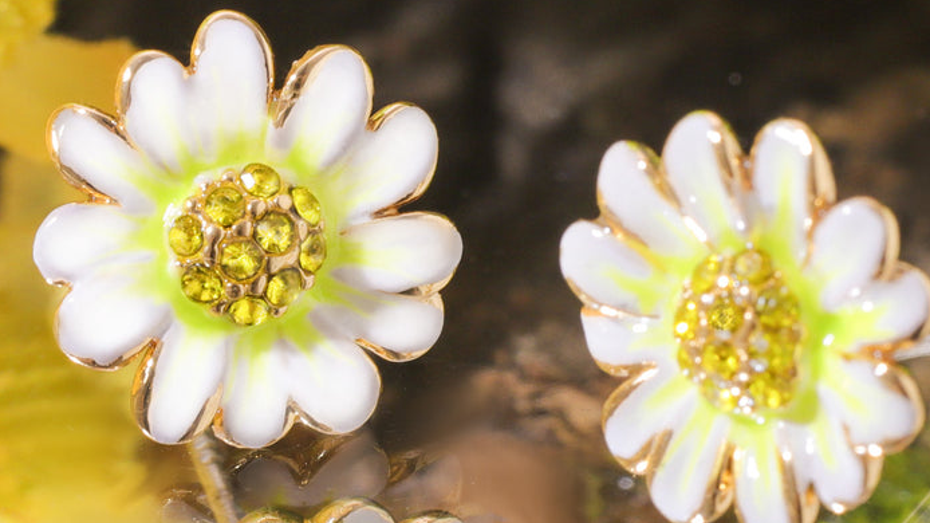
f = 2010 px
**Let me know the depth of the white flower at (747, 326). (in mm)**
58mm

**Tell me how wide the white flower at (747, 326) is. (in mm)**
12mm

